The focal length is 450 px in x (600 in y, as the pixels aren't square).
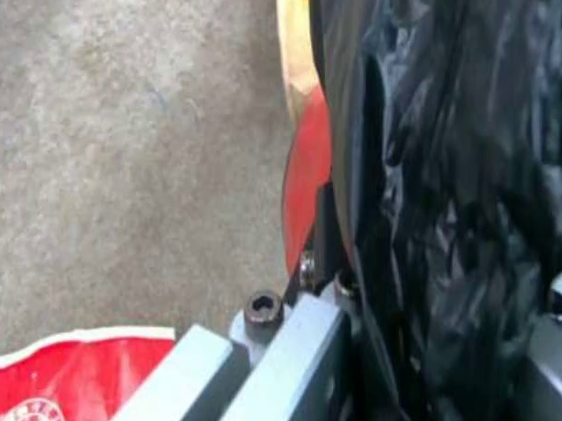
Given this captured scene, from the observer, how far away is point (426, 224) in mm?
71

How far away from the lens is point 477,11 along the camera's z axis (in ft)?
0.206

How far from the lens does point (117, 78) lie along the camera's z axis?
1.274 ft

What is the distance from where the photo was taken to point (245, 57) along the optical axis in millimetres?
405

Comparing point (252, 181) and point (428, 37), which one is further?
point (252, 181)

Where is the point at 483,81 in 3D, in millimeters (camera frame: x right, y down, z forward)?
(30, -14, 63)

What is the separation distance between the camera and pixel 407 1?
0.235ft

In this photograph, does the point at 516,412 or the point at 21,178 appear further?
the point at 21,178

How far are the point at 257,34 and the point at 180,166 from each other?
11.9 cm

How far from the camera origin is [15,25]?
0.393 meters

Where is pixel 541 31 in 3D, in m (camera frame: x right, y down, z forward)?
(0.036, -0.019, 0.057)

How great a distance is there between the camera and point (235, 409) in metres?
0.072

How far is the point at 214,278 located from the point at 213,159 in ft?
0.246

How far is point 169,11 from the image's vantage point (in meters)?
0.409

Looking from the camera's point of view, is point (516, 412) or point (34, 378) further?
point (34, 378)

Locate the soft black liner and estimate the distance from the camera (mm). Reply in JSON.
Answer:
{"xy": [480, 118], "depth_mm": 63}

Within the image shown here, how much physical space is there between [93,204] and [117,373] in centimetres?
10.4
